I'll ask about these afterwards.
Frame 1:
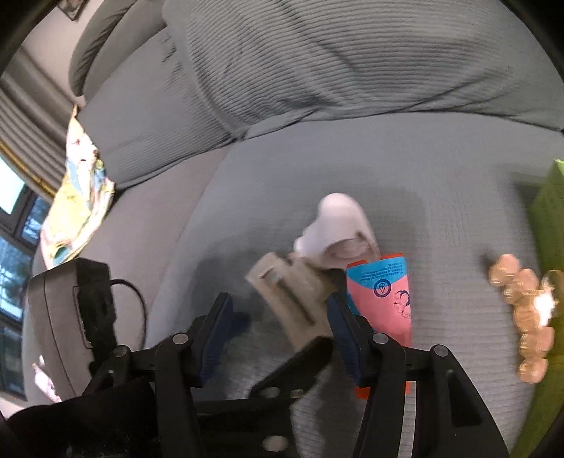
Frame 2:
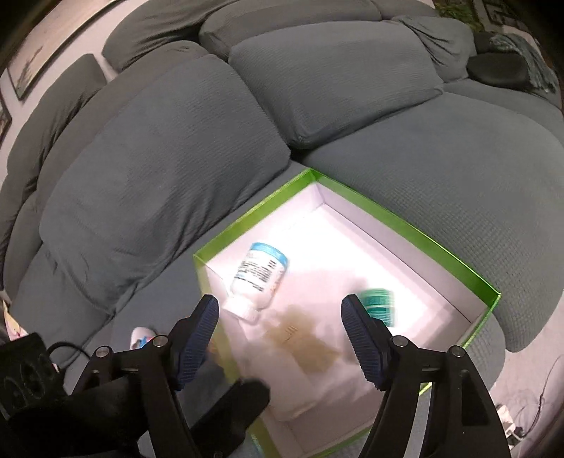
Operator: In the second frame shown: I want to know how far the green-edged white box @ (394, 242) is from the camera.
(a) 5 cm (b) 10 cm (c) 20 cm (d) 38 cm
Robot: (c) 20 cm
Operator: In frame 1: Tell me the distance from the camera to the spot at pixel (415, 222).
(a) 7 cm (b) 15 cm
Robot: (b) 15 cm
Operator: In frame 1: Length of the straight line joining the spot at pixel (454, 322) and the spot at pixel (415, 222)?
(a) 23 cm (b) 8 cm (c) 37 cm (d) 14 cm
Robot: (b) 8 cm
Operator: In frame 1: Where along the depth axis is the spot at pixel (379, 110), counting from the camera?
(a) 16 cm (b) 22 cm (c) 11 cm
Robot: (b) 22 cm
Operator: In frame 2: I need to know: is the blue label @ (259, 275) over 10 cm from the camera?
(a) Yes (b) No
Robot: (a) Yes
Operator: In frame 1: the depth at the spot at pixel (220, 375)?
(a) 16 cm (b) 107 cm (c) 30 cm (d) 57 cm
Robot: (a) 16 cm
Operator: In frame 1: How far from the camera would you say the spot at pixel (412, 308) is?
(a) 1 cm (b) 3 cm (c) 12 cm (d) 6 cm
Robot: (c) 12 cm
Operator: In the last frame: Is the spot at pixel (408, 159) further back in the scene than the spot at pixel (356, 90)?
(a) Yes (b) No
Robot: (b) No
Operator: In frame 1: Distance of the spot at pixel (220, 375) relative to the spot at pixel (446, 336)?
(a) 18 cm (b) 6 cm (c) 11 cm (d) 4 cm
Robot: (a) 18 cm
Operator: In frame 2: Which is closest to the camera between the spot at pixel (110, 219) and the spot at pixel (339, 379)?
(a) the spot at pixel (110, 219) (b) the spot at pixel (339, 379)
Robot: (b) the spot at pixel (339, 379)
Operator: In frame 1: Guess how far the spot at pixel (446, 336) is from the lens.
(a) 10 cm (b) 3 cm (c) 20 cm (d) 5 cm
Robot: (a) 10 cm
